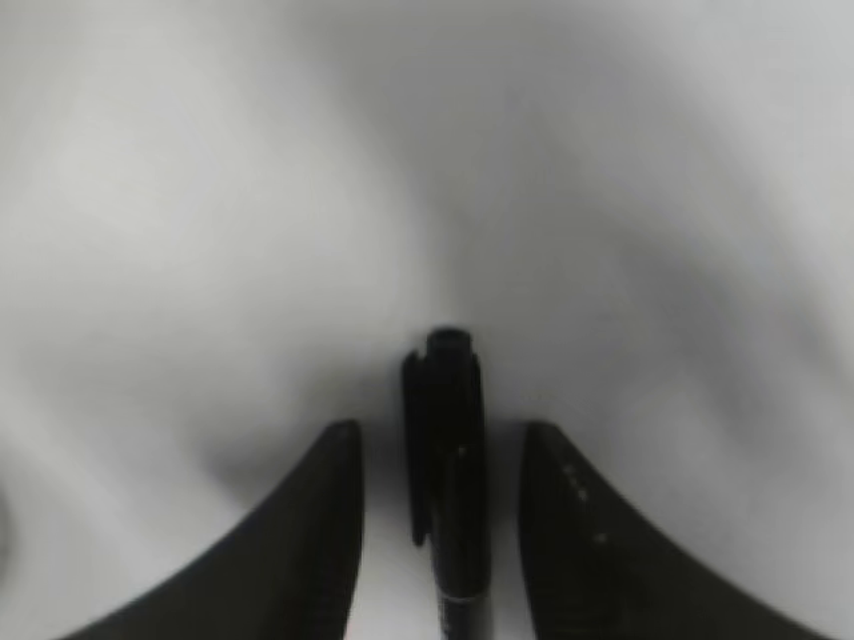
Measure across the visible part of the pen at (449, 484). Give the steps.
Physical size ≈ 1.4 cm
Opposite edges: (410, 487), (486, 482)
Size in the image = √((486 − 410)² + (487 − 482)²) = 76 px
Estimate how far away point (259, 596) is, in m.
0.068
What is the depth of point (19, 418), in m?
0.117
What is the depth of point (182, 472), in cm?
12.2
